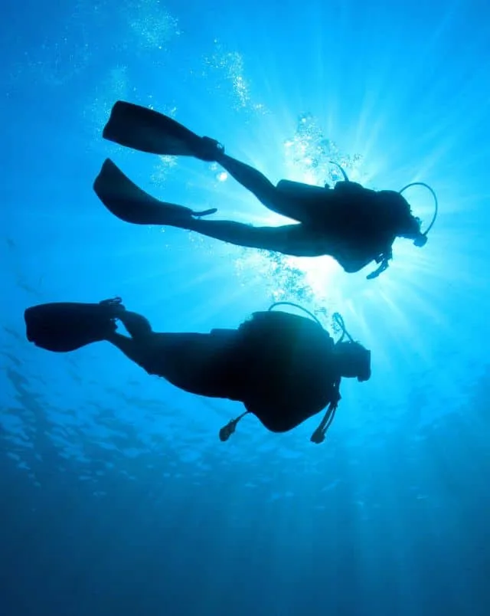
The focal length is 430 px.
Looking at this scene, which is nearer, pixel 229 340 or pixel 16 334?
pixel 229 340

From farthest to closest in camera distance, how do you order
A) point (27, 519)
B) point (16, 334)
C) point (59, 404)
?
point (27, 519)
point (59, 404)
point (16, 334)

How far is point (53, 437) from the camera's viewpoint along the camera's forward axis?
27.1 metres

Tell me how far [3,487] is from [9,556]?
12099 mm

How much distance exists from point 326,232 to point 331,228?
49mm

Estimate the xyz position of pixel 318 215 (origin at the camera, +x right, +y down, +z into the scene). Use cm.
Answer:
(57, -73, 334)

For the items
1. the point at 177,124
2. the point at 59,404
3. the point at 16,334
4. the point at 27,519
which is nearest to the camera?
the point at 177,124

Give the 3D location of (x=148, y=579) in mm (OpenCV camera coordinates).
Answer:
(-9972, 28168, 44125)

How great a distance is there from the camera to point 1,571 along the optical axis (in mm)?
41781

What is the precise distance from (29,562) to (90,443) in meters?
24.2

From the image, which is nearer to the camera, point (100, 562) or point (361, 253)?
point (361, 253)

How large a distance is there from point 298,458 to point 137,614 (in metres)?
33.5

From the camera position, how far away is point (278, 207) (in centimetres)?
337

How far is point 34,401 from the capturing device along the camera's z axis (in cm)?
2402

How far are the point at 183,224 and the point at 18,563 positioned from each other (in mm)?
50452

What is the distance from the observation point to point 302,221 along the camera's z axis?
3.42 m

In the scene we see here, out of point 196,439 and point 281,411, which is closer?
point 281,411

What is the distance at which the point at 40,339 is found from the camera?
3342 mm

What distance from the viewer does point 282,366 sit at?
3359 millimetres

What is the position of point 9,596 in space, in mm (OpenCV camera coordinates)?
(-24347, 29810, 43969)

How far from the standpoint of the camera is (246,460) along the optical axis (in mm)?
28188

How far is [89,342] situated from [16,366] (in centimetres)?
2141

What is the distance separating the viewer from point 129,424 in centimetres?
2475
